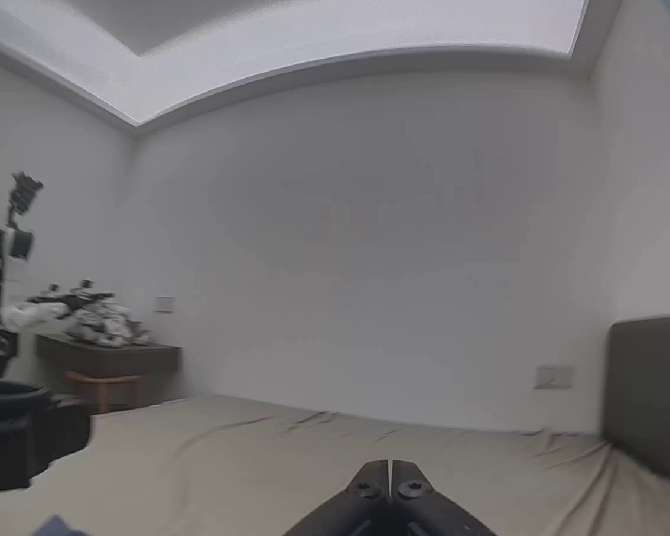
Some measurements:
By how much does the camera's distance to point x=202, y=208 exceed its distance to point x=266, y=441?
3.1 ft.
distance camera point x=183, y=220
6.7 ft.
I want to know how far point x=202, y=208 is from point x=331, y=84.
3.5 ft.
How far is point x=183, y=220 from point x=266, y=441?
5.0 ft.
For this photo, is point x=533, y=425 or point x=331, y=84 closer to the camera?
Point x=533, y=425.
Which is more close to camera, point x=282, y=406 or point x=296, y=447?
Point x=296, y=447.
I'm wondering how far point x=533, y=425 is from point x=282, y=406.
3.9 ft.
